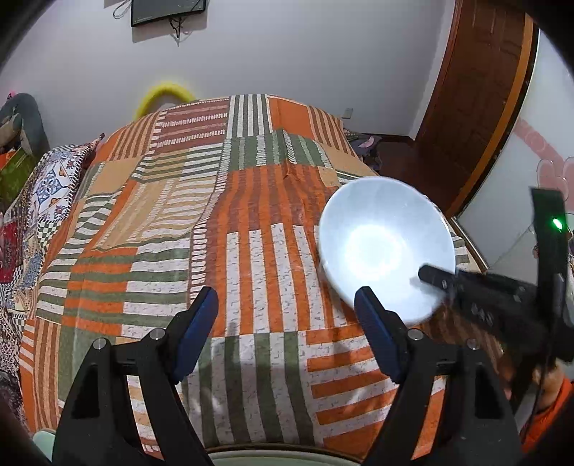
> From the viewpoint of this shot, is the spot at (x=119, y=222) under 0.1 meters away?
No.
> Could you check which is nearer to the camera, the spot at (x=147, y=229) or the spot at (x=459, y=290)?
spot at (x=459, y=290)
> Work out how far the bedspread seen at (x=215, y=233) is from the spot at (x=147, y=229). Report lengths in metres. Just the number.
0.103
> Camera distance of the bedspread seen at (x=215, y=233)? Report lengths in metres. Just the number.
0.225
> Does the spot at (x=386, y=113) fall at a range of less than 0.9 meters from the camera?
No.
> Pick the nearer of the spot at (x=285, y=196) and the spot at (x=357, y=232).
spot at (x=357, y=232)
> Depth estimate for the spot at (x=385, y=197), please. Report lengths in metres. Just the number.
0.216
